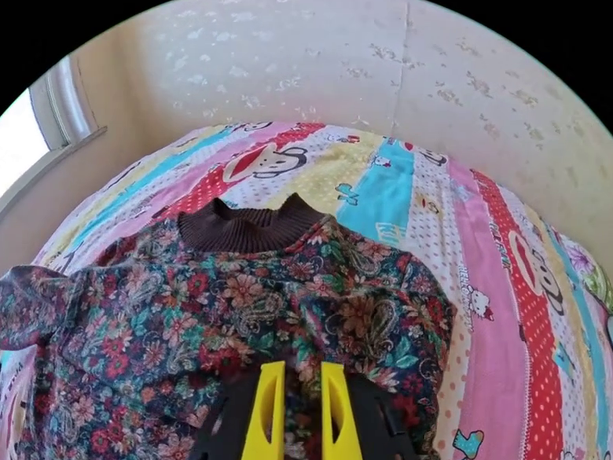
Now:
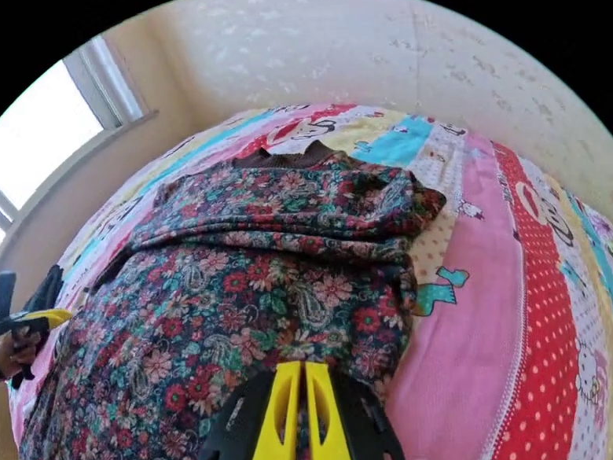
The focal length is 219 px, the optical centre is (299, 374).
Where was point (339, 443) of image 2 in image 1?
moved
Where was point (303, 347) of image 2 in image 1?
out of view
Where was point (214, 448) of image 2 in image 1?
on the gripper
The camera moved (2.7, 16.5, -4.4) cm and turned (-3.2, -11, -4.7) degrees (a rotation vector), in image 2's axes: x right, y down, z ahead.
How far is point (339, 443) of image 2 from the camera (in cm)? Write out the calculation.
Same point in image 1: it moved, so can't triangulate
Depth by eye ≈ 7.6 cm
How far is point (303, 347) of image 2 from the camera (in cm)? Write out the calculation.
Same point in image 1: out of view, so can't triangulate
Depth by eye ≈ 17.6 cm
